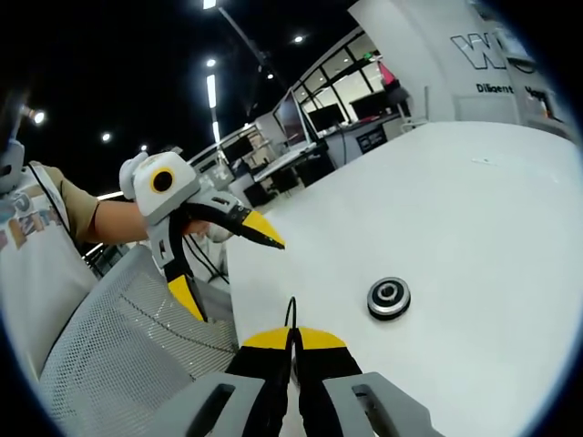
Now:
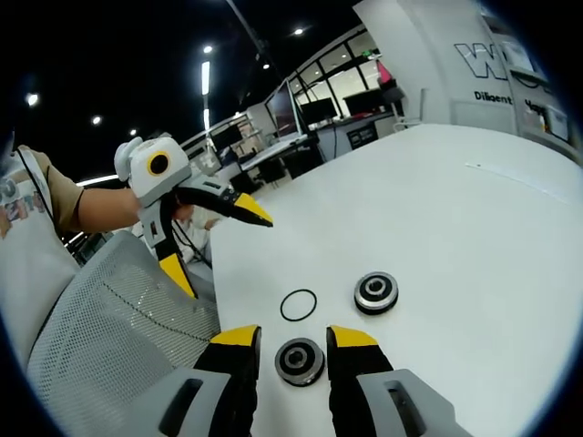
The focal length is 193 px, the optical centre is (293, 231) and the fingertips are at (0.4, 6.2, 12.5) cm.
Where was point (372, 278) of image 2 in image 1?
[383, 283]
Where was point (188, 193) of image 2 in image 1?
[197, 209]
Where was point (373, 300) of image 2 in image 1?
[385, 306]
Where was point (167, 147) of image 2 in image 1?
[170, 162]
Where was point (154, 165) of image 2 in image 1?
[157, 182]
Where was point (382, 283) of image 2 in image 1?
[393, 288]
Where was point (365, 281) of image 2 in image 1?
[377, 287]
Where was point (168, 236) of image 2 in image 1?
[177, 255]
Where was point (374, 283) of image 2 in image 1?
[386, 288]
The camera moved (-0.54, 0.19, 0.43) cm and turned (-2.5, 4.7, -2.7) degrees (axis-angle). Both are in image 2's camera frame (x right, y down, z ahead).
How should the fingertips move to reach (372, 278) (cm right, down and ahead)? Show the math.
In image 1: (383, 283)
Lens distortion: too large to triangulate
Depth: about 17.2 cm
Right of the camera: about 7.6 cm
Down from the camera: about 4.5 cm
Offset = (right, down, depth) - fingertips = (7.6, 4.5, 17.2) - (0.4, 6.2, 12.5) = (7.2, -1.7, 4.7) cm
Would the fingertips close on that exact spot? no
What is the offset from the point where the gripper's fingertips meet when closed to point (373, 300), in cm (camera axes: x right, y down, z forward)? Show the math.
In image 1: (385, 306)
Lens distortion: too large to triangulate
Depth: about 15.2 cm
Right of the camera: about 7.0 cm
Down from the camera: about 6.1 cm
Offset = (right, down, depth) - fingertips = (7.0, 6.1, 15.2) - (0.4, 6.2, 12.5) = (6.6, -0.1, 2.7) cm
Would the fingertips close on that exact spot? no
